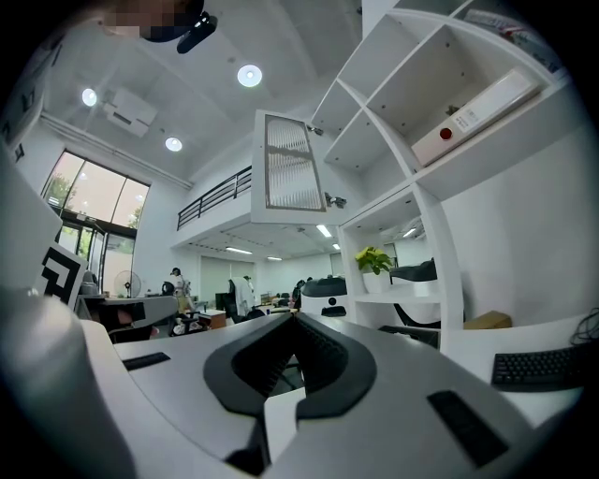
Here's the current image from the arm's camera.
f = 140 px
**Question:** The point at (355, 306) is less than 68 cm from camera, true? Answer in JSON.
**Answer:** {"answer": true}

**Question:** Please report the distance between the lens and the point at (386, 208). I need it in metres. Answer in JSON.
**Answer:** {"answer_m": 0.334}

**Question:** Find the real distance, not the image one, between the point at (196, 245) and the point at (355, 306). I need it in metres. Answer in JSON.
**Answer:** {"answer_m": 4.948}

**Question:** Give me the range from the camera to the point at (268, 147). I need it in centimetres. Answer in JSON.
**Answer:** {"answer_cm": 48.5}

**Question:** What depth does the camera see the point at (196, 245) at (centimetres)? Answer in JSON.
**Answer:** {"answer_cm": 400.3}

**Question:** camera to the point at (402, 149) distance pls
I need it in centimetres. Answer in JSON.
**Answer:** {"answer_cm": 29.0}

